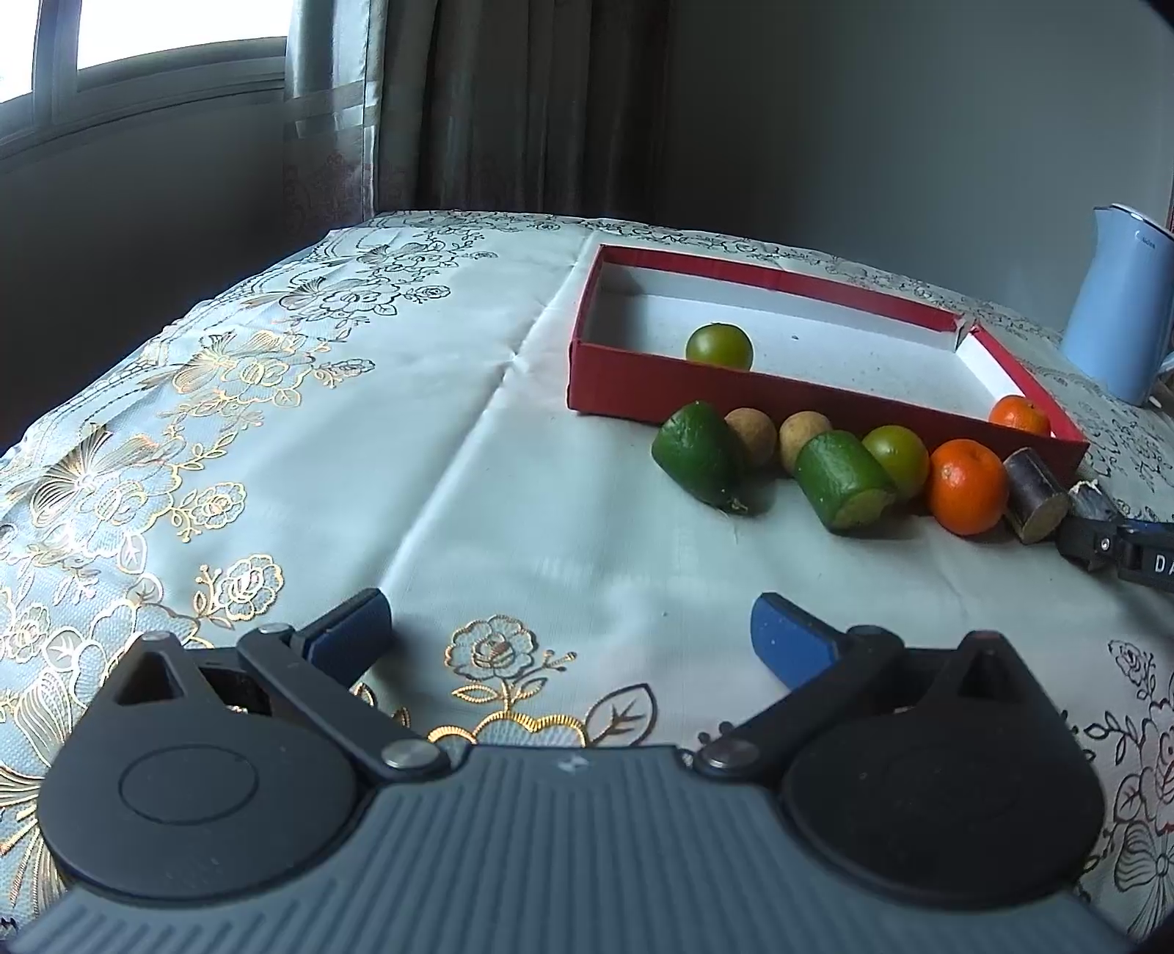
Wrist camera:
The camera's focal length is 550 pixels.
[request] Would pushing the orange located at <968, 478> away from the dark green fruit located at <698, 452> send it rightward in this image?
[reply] yes
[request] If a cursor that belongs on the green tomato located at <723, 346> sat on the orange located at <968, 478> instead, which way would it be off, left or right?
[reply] right
